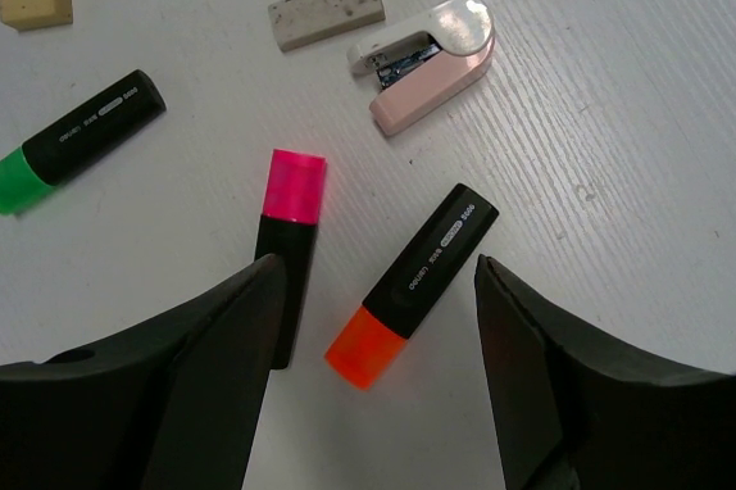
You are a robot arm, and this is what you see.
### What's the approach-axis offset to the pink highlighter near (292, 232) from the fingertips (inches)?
about 2.4 in

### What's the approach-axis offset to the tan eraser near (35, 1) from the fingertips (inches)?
about 6.6 in

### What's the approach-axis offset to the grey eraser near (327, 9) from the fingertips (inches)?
about 5.7 in

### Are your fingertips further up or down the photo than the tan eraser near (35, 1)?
down

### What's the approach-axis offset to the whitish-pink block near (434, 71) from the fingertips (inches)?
about 4.1 in

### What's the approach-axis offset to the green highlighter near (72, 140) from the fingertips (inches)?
about 4.2 in

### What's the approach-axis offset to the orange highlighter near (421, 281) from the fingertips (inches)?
about 1.5 in

